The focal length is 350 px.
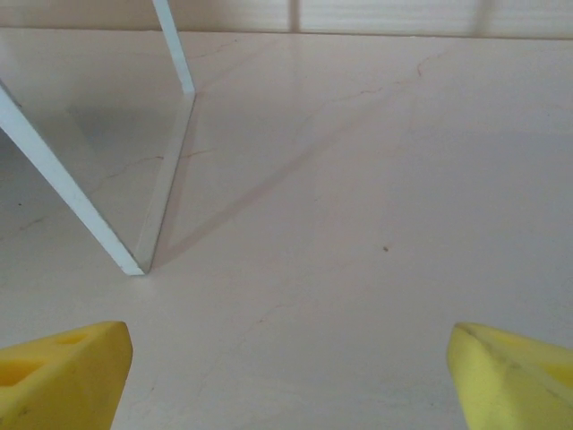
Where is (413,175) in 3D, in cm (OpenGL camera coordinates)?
(9.2, 2.9, -25.2)

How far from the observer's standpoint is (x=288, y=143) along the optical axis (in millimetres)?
283

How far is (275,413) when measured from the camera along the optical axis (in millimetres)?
161

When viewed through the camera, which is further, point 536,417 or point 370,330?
point 370,330

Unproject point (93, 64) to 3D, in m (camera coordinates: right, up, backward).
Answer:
(-0.216, 0.170, -0.394)

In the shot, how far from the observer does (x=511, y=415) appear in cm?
6.9

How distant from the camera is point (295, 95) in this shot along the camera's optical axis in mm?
327

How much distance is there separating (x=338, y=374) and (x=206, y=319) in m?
0.075

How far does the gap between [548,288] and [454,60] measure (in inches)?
9.97

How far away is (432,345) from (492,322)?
3.5cm

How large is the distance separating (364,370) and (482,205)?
0.136m

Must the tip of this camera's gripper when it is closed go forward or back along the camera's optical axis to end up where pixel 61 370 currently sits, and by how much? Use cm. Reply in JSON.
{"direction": "back", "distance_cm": 2.7}

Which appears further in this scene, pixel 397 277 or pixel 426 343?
pixel 397 277

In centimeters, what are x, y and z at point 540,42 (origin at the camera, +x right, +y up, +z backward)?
(26.3, 17.8, -35.9)

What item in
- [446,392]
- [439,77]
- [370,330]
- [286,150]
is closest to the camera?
[446,392]

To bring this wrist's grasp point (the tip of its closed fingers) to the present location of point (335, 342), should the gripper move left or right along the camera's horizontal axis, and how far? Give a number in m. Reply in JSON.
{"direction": "right", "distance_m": 0.024}

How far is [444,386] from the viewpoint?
163 mm

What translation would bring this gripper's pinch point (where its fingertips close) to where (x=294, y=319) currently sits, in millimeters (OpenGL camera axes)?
(4, -22, -95)

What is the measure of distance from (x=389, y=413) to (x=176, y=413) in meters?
0.098

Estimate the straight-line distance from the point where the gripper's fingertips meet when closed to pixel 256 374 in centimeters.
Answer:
9.1

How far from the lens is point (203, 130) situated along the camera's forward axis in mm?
302

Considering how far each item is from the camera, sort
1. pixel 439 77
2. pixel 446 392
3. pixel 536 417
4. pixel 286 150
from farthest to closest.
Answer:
pixel 439 77 > pixel 286 150 > pixel 446 392 > pixel 536 417

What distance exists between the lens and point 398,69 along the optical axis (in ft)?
1.130

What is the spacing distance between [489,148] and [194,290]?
23.5cm

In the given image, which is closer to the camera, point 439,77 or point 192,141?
point 192,141

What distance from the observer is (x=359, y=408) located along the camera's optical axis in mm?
160

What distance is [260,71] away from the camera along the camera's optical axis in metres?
0.360
